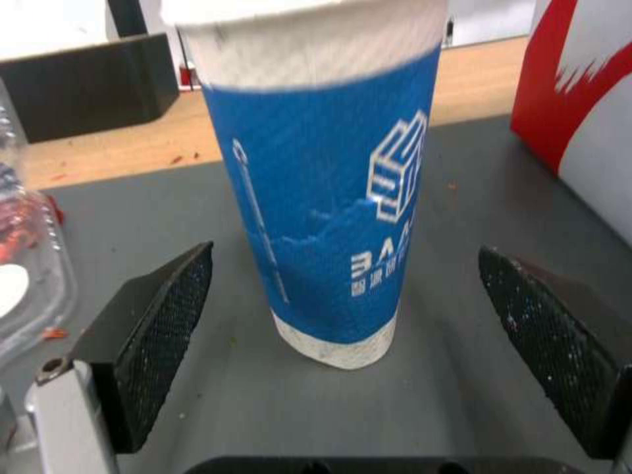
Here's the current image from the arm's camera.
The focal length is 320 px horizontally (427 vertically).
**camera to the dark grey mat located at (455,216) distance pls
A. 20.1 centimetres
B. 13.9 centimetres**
A

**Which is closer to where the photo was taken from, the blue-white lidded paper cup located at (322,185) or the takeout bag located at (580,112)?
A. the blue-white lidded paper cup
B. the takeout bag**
A

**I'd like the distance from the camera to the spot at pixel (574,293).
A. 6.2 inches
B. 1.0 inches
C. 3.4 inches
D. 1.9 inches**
C

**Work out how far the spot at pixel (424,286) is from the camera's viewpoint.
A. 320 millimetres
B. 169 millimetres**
B

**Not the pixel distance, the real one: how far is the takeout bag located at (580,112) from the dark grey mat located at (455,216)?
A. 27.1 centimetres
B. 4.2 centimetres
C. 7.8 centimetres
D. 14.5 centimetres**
C

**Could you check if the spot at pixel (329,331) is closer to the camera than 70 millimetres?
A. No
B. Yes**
A

